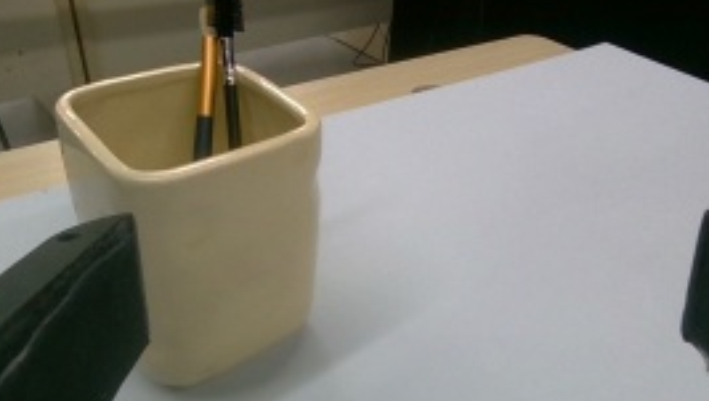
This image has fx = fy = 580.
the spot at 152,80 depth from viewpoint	24.4 centimetres
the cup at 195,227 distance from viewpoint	19.6 centimetres
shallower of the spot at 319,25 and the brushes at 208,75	the brushes at 208,75
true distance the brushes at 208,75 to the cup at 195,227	8.5 centimetres
